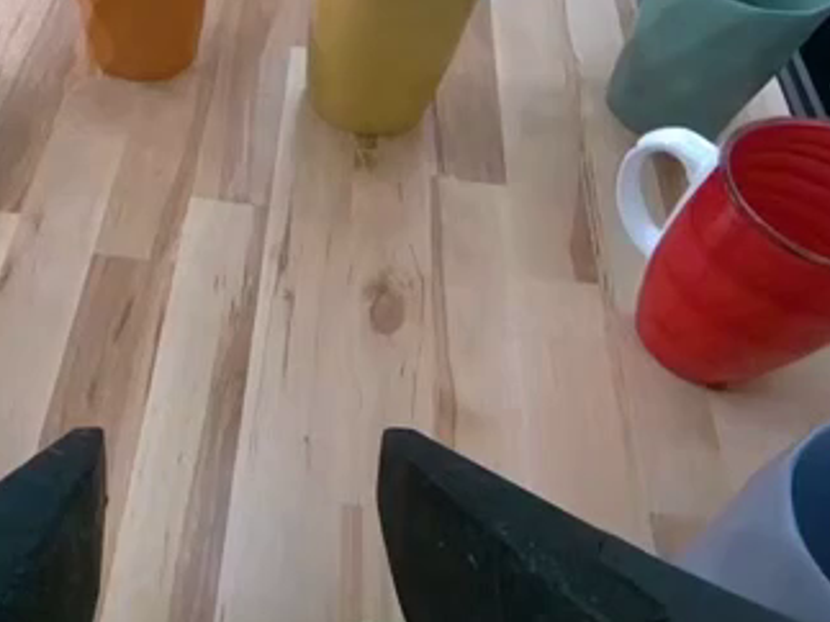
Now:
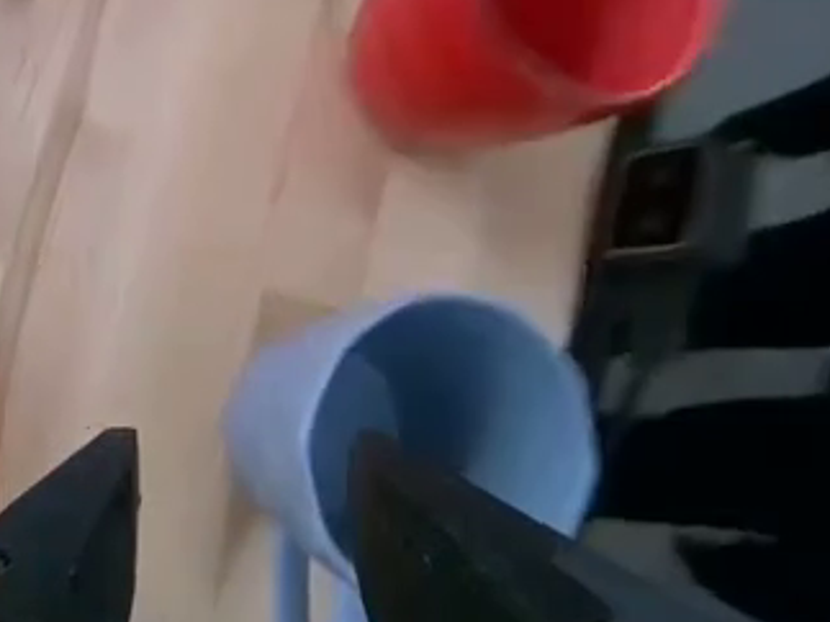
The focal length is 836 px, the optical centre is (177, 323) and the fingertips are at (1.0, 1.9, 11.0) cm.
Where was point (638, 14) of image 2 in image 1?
out of view
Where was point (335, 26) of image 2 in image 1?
[620, 311]
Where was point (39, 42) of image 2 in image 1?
[410, 359]
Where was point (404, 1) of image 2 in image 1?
[690, 251]
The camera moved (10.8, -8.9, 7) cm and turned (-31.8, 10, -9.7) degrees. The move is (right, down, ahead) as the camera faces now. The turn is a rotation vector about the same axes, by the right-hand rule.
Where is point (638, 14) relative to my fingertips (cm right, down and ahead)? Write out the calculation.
Same point in image 1: out of view, so can't triangulate
Depth by eye ≈ 26.7 cm
Right of the camera ≈ 14.9 cm
Down from the camera ≈ -10.0 cm
Offset = (right, down, depth) - fingertips = (14.9, -10.0, 26.7) - (1.0, 1.9, 11.0) = (13.9, -11.9, 15.7) cm
Between the fingers? no
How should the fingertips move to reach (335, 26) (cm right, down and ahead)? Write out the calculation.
Same point in image 1: (620, 311)
Lens distortion: small
Without the rotation = (620, 311) rotated by (31.8, -10, 9.7) degrees = (532, -112)
Shift in x = 532 - 335 = 197 px
Pixels from centre = 532 - 177 = 355 px
Depth = (focal length * move right - pixels from centre * move ahead) / shift = (836 * 10.8 - 355 * 7) / 197 = (9028.8 - 2485) / 197 = 6543.8 / 197 = 33.2 cm
Right of the camera = (x - centre x) * depth / focal length = (335 - 177) * 33.2 / 836 = 6.3 cm
Down from the camera = (y - centre y) * depth / focal length = (26 - 323) * 33.2 / 836 = -11.8 cm
Offset = (right, down, depth) - fingertips = (6.3, -11.8, 33.2) - (1.0, 1.9, 11.0) = (5.3, -13.7, 22.2) cm
Between the fingers? no
